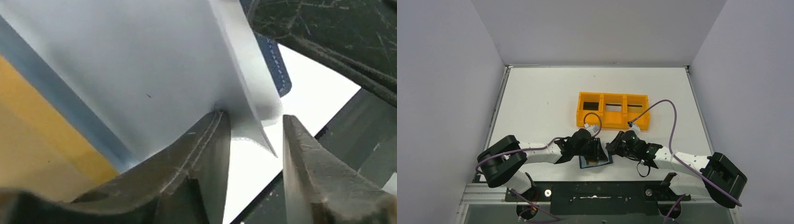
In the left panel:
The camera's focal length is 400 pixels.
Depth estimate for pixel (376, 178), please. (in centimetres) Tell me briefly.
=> In camera coordinates, pixel (376, 178) has a depth of 33.3cm.
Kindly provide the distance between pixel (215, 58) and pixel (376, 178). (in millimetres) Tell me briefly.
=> As the crow flies, pixel (215, 58) to pixel (376, 178) is 255mm.
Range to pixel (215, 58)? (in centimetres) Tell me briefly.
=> The camera sees pixel (215, 58) at a depth of 14.0cm.
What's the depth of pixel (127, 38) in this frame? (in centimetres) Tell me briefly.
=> Along the camera's viewing axis, pixel (127, 38) is 14.5cm out.
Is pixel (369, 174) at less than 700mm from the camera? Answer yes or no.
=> yes
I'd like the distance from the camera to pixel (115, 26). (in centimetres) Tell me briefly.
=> The distance between the lens and pixel (115, 26) is 14.2cm.
